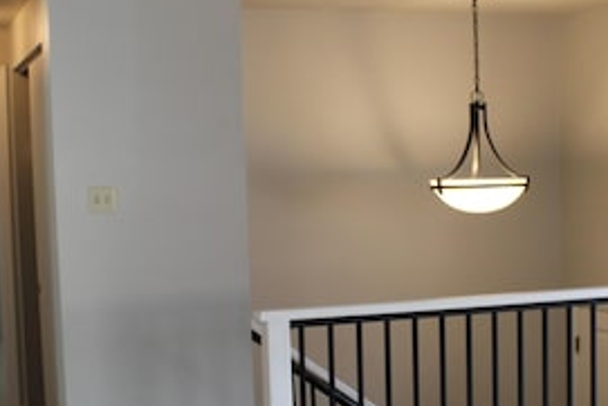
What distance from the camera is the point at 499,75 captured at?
6.65 metres

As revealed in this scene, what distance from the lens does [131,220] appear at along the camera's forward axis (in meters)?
4.87

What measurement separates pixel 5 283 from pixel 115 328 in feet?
6.63

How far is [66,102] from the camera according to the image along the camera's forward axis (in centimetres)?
480

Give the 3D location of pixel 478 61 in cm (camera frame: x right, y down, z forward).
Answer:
(103, -82, 657)

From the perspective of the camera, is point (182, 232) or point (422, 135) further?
point (422, 135)

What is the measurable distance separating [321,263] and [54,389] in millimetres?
1709

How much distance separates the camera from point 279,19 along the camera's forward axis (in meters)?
6.19

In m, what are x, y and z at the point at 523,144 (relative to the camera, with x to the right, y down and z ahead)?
(1.33, -0.35, 6.73)

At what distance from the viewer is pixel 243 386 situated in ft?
16.5

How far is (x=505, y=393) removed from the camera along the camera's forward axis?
266 inches

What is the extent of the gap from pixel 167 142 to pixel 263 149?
132cm

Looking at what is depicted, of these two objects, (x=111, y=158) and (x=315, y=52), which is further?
(x=315, y=52)

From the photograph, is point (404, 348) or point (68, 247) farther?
point (404, 348)

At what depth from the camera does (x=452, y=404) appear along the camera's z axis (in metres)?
6.50

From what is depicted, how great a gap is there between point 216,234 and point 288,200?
51.5 inches

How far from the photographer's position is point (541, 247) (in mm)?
6803

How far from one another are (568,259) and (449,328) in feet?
3.02

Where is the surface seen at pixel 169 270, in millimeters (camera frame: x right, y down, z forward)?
(-587, 297, 4924)

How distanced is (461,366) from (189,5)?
2779mm

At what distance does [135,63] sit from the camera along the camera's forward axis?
4879 millimetres
